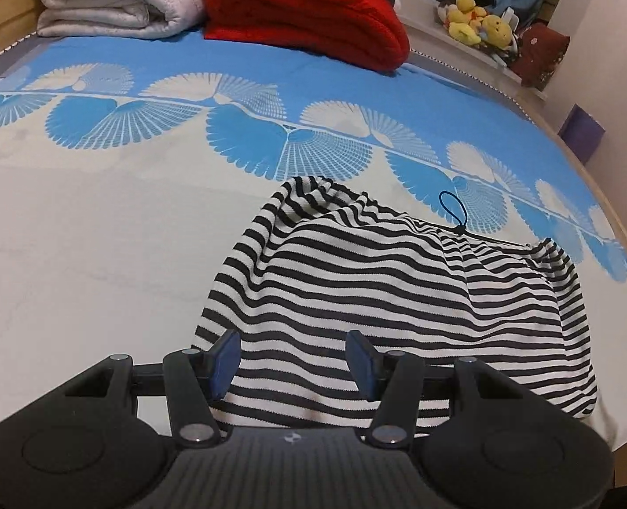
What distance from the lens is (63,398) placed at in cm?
5.8

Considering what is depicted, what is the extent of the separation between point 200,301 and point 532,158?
1.05 m

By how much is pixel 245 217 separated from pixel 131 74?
47.1cm

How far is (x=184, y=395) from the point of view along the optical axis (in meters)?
0.07

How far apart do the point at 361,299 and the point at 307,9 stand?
2.621 ft

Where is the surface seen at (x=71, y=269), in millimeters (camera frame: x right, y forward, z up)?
(-244, 267, -14)

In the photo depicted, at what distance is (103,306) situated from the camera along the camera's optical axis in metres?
0.26

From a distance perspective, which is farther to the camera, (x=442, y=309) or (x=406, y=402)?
(x=442, y=309)

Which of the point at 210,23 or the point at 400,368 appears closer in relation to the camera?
the point at 400,368

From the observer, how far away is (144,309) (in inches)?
10.71

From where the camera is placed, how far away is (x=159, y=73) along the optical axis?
1.815ft

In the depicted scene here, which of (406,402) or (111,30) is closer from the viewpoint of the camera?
(406,402)

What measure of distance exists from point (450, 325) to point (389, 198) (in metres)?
0.25

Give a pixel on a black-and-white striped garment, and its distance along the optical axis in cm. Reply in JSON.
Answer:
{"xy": [393, 295], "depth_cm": 28.7}

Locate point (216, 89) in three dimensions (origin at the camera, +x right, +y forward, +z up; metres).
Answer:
(-0.181, 0.552, 0.317)

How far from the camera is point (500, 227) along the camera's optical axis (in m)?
0.53

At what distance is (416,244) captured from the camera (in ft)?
1.04

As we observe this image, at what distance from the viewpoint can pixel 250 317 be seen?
0.25 meters
